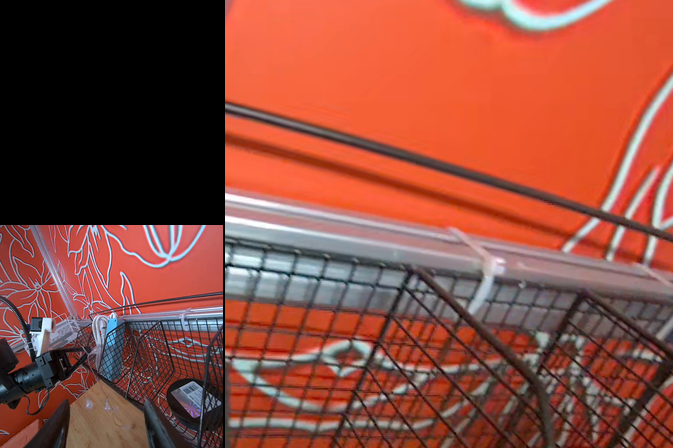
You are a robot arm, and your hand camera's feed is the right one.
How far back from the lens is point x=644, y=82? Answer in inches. 13.3 in, roughly.
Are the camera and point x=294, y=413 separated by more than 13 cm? yes
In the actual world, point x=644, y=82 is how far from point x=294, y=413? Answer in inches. My estimate is 9.0 in.
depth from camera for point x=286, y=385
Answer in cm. Point x=286, y=385 sits about 28.6 cm away.
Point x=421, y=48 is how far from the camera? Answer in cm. Estimated at 25.2 cm.
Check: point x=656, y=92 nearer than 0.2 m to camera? no
